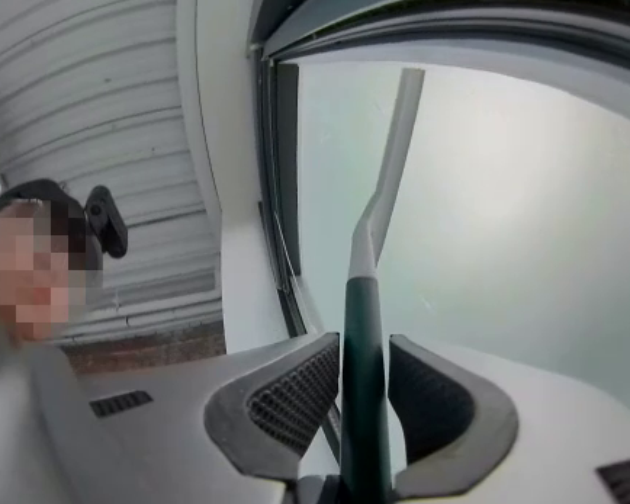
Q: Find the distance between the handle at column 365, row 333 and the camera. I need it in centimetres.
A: About 10.2 cm
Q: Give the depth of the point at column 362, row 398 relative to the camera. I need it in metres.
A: About 0.088 m
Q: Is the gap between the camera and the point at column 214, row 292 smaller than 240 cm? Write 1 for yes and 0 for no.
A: 1
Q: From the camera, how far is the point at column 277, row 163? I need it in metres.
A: About 0.587 m
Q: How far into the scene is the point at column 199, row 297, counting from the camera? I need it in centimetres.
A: About 182.5 cm
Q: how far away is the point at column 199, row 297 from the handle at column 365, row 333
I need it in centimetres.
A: About 202.4 cm
